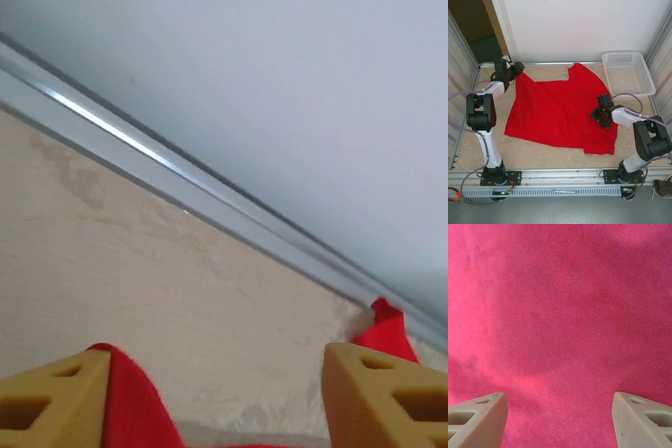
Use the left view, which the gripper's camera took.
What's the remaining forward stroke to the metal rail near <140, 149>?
about 221 millimeters
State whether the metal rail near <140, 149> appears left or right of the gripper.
left
